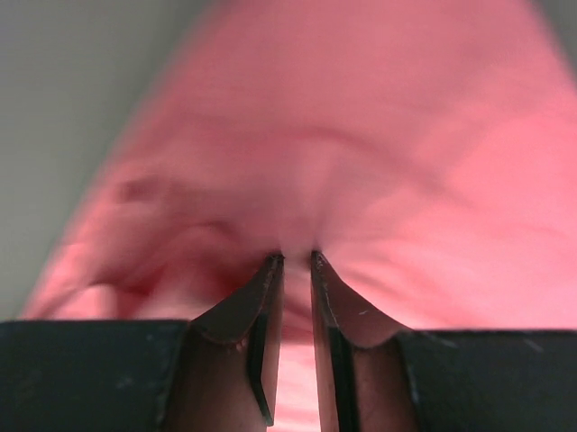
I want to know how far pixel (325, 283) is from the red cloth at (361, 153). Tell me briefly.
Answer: Straight-line distance, pixel (325, 283) to the red cloth at (361, 153): 4.8 cm.
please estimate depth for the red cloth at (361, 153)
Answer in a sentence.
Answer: From where the picture was taken, the red cloth at (361, 153) is about 12.4 cm away.
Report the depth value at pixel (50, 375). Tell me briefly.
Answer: The range from the camera to pixel (50, 375) is 3.1 cm.
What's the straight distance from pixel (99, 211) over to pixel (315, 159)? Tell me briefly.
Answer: Pixel (99, 211) and pixel (315, 159) are 8.2 cm apart.
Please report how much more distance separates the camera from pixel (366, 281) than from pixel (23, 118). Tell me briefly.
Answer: Depth-wise, pixel (366, 281) exceeds pixel (23, 118) by 4.6 cm.
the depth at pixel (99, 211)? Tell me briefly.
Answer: Measured from the camera, pixel (99, 211) is 12.9 cm away.
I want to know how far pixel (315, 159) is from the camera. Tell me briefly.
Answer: The camera depth at pixel (315, 159) is 12.4 cm.
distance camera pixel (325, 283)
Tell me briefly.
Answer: Pixel (325, 283) has a depth from the camera of 10.7 cm.
